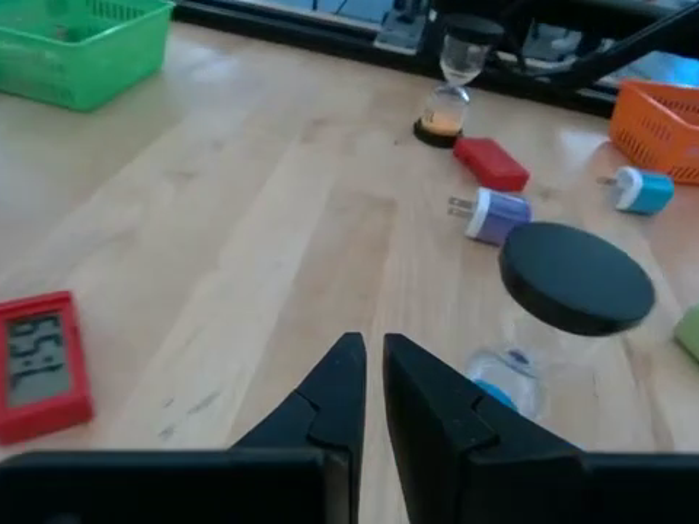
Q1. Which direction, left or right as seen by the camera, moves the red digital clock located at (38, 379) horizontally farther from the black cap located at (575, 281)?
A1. left

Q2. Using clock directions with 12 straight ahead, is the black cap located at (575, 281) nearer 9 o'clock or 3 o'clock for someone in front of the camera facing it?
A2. 9 o'clock

